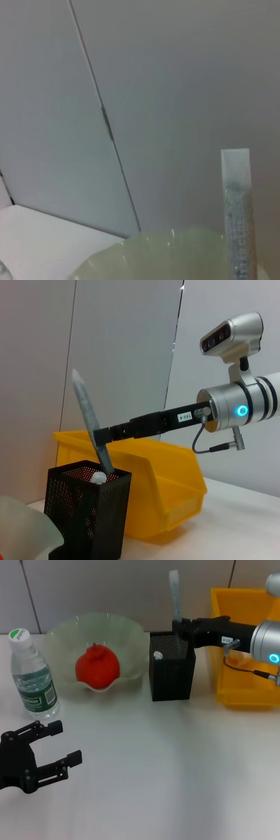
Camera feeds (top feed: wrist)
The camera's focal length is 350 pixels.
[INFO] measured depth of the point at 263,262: 38.4cm
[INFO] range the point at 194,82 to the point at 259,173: 10.9cm
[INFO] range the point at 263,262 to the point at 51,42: 37.8cm
